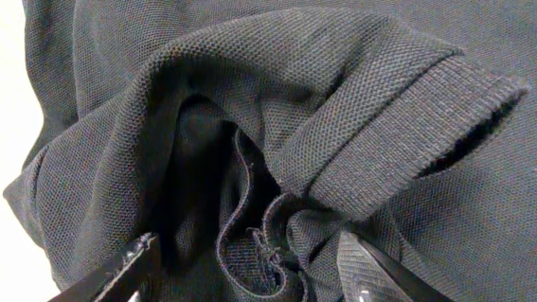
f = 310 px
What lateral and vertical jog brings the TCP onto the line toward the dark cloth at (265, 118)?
Right 2 mm / up 39 mm.
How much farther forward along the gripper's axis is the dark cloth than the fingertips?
7 mm.
